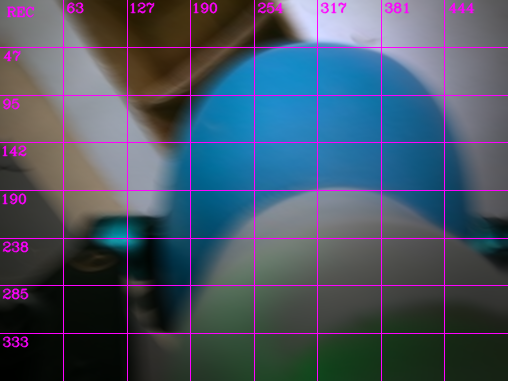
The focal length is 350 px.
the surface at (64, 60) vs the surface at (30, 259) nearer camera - the surface at (64, 60)
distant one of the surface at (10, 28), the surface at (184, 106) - the surface at (10, 28)
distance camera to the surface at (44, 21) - 359mm
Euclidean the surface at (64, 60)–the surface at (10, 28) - 64mm
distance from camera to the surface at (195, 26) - 339mm
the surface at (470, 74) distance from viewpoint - 334mm
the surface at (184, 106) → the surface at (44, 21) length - 245mm
